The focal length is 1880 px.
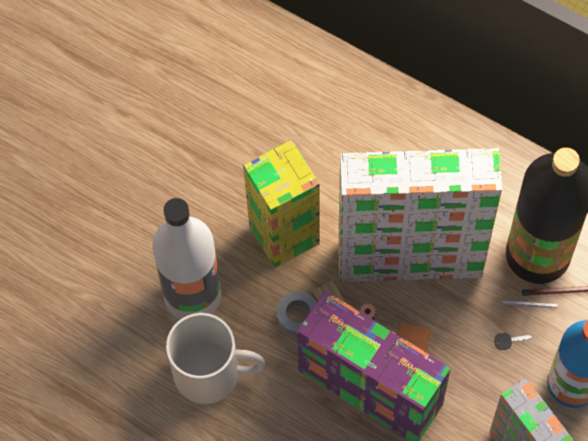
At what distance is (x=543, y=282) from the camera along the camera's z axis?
2486 millimetres

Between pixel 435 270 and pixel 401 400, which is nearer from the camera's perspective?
pixel 401 400

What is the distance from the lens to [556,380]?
2.377 m

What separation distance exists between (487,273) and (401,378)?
28.3cm

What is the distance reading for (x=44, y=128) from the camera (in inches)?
101.79

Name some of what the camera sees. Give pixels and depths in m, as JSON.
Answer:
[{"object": "box", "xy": [371, 367], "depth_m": 2.280}, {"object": "bottle", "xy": [548, 217], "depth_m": 2.276}]

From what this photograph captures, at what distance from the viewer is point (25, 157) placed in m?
2.569

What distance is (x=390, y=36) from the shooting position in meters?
2.736

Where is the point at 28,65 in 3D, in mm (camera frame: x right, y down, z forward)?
(-370, -216, 2621)

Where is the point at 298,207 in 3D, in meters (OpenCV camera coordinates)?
(0.005, -0.017, 2.352)

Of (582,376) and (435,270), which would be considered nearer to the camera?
(582,376)

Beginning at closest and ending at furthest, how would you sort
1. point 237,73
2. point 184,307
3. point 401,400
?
point 401,400 → point 184,307 → point 237,73

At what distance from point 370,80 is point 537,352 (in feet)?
1.475

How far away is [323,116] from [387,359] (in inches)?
17.37

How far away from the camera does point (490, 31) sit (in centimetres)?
255.2

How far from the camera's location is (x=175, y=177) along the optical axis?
2555 mm

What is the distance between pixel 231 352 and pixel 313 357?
5.47 inches

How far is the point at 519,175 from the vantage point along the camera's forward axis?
100.32 inches
